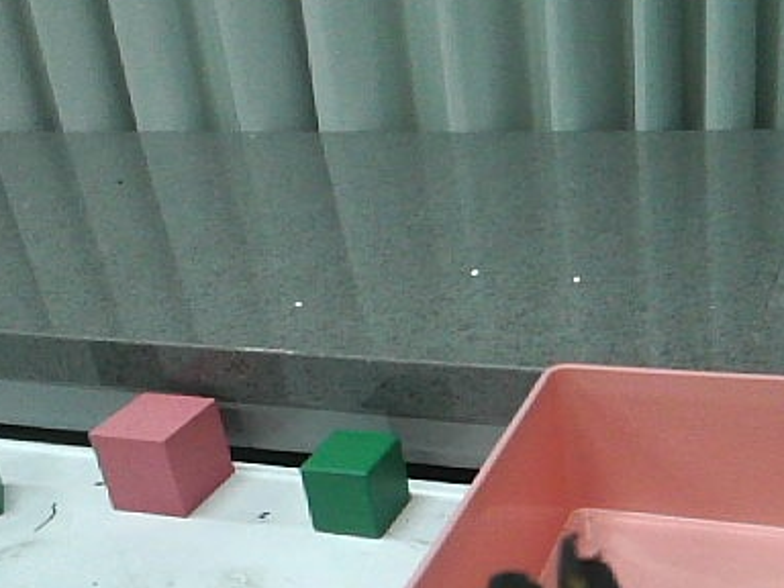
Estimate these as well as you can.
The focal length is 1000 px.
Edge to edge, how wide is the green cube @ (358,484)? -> 0.066 m.
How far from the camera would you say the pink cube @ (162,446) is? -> 0.661 m.
